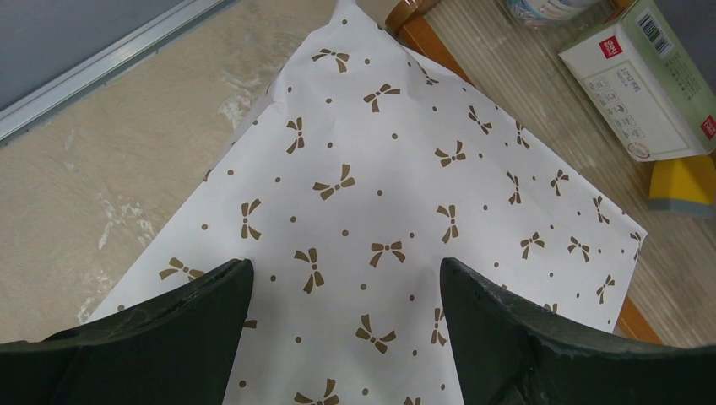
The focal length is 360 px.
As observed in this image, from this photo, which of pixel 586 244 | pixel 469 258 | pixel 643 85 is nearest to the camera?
pixel 469 258

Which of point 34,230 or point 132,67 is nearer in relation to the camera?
point 34,230

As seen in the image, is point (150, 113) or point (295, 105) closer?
point (295, 105)

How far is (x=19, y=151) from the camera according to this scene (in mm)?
220

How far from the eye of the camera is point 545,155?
0.20m

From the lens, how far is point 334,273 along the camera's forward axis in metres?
0.15

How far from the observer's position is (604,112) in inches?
11.38

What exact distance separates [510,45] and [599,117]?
10.1 centimetres

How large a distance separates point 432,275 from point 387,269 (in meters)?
0.02

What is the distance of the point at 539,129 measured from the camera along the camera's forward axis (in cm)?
29.9

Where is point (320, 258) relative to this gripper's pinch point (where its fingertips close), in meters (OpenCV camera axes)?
(-0.010, -0.002, 0.001)

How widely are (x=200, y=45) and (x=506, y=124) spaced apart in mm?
203

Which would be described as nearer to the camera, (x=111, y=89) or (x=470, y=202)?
(x=470, y=202)

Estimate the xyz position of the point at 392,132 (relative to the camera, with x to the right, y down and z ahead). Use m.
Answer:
(0.013, -0.033, 0.164)

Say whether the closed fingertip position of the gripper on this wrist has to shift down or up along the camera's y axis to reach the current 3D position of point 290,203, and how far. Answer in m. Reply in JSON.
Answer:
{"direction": "up", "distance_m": 0.025}

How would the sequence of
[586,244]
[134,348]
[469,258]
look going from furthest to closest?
[586,244], [469,258], [134,348]

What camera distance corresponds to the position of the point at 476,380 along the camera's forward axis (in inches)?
4.06

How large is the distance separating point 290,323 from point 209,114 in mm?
166

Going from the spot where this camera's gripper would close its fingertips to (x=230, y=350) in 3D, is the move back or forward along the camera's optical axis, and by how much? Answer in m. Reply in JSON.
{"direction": "back", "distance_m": 0.027}

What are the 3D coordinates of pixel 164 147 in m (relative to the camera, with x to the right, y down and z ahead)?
(-0.131, -0.039, 0.238)

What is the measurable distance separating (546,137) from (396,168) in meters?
0.20

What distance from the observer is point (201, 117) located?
0.798 feet

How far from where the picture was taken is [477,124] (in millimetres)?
185

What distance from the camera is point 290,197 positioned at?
0.15 meters

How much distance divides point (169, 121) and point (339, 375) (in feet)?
0.64

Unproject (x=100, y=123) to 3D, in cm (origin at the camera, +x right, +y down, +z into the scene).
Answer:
(-16.8, -5.3, 23.0)

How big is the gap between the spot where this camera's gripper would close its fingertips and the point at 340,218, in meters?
0.02
